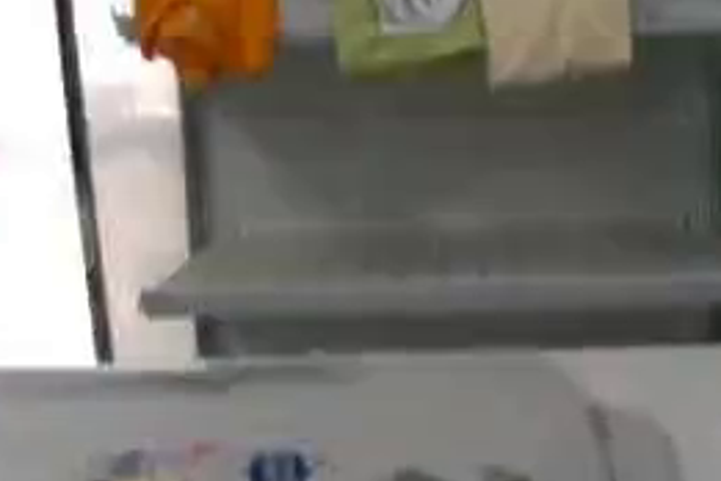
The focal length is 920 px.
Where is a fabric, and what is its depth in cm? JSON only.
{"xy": [556, 15], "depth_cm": 116.9}
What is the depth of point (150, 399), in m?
0.634
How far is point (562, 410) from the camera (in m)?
0.594
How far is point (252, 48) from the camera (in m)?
1.163
